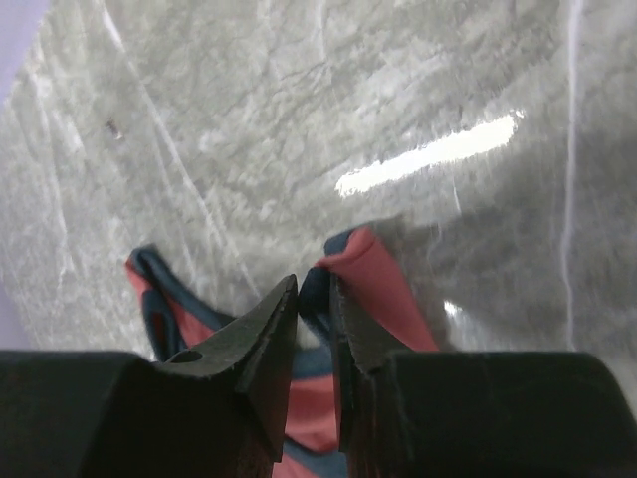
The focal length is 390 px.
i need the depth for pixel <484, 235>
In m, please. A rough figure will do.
It's about 0.12m away.

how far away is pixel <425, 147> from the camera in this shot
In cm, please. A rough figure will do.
Its depth is about 13cm.

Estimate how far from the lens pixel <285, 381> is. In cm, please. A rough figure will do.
10cm or so.

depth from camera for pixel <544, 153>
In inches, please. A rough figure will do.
The camera is 4in from pixel <544, 153>.

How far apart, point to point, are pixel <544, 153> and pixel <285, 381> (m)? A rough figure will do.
Looks like 0.09m.

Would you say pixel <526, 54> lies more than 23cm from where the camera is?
No.

